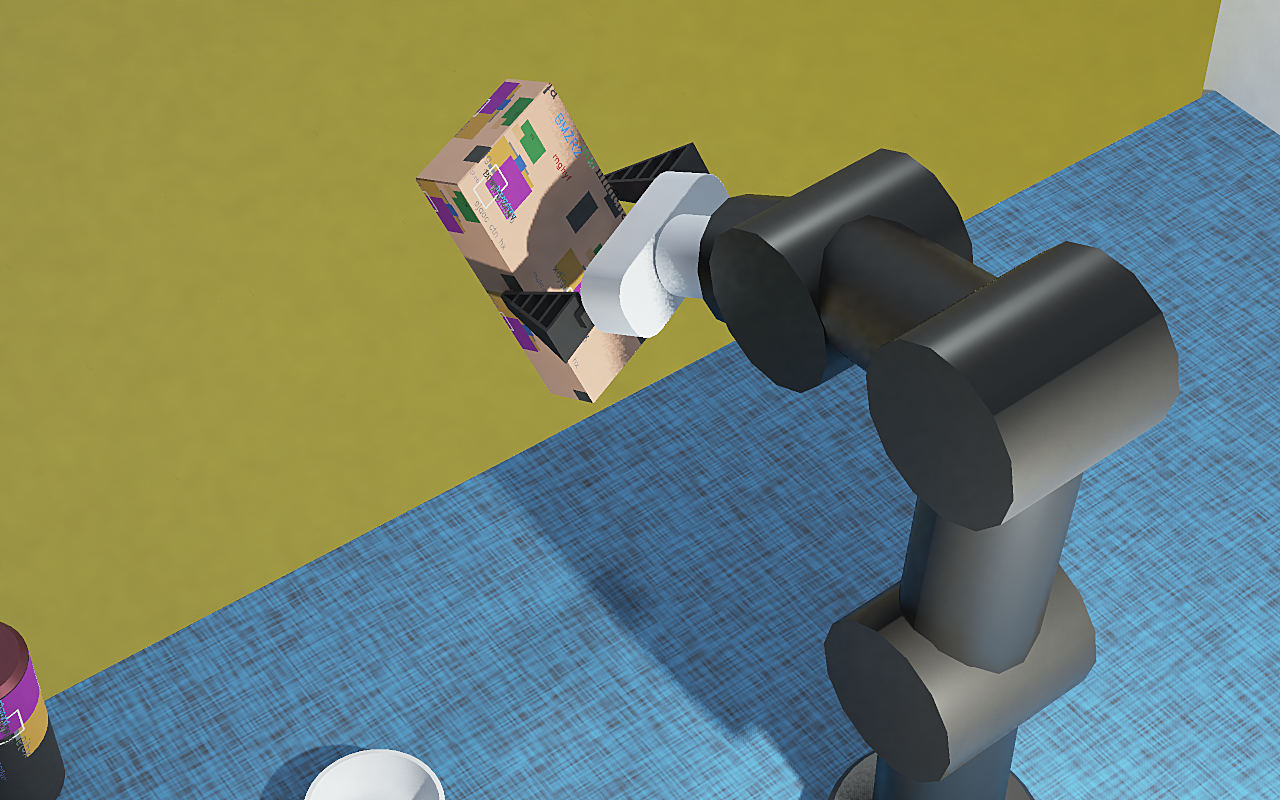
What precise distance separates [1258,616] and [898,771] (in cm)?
37.2

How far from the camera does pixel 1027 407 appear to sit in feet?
3.345

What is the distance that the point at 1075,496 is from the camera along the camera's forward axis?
43.87 inches

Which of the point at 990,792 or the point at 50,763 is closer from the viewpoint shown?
the point at 990,792

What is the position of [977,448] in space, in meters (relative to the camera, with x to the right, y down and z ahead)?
(0.148, 0.021, 1.033)

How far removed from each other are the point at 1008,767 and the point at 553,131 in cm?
44.5

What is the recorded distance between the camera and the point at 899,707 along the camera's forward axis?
1.203 m

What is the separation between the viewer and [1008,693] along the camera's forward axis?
1.193m

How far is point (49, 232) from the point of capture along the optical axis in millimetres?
2821

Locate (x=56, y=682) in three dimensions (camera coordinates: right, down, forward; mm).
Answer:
(-582, 282, 2349)

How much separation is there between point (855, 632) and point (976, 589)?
9.1 centimetres

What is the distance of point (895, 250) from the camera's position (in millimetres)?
1168

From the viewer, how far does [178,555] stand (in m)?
2.464

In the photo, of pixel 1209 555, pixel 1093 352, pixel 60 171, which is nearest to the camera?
pixel 1093 352

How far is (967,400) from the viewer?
1022 mm

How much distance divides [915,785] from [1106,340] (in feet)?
1.086

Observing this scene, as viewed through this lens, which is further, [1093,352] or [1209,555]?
[1209,555]
